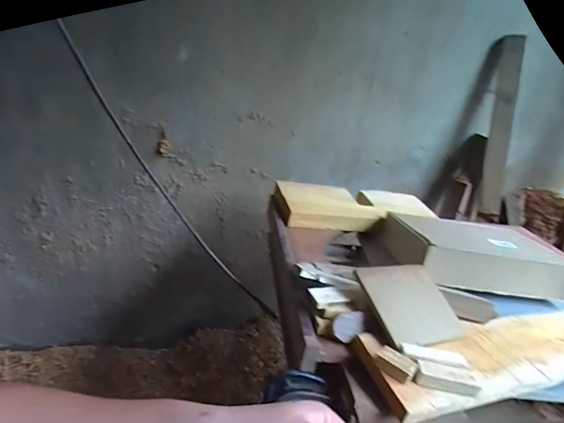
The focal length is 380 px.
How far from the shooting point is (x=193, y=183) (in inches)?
41.94

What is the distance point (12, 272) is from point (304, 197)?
0.90 m

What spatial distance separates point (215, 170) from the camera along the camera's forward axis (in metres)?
1.04

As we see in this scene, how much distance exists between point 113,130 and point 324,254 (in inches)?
20.37

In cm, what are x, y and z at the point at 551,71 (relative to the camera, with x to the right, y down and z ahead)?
(70.2, -36.3, 98.4)

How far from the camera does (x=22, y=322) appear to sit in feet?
3.82

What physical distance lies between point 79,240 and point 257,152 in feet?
1.92

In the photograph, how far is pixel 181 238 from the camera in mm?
1115

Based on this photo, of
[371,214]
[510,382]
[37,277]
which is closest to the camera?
[510,382]

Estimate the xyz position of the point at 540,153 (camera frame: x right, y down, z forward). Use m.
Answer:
(0.768, -0.174, 1.123)

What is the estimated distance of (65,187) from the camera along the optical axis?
3.324ft

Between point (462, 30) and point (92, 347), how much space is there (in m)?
1.44

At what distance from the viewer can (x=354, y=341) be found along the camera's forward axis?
0.48 meters

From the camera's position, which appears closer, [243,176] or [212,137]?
[212,137]

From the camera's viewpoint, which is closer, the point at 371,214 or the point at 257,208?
the point at 371,214

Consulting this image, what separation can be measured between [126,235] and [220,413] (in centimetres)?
93.1

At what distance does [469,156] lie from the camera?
108.0cm

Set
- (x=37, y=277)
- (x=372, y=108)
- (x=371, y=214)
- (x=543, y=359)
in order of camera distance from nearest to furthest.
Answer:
(x=543, y=359) → (x=371, y=214) → (x=372, y=108) → (x=37, y=277)

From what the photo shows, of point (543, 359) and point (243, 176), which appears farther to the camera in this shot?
point (243, 176)

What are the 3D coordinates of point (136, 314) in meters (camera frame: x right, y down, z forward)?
(-0.469, 0.329, 1.212)

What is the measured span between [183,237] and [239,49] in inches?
22.75

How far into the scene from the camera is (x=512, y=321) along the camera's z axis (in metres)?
0.56

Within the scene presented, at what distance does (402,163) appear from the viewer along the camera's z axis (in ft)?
3.64
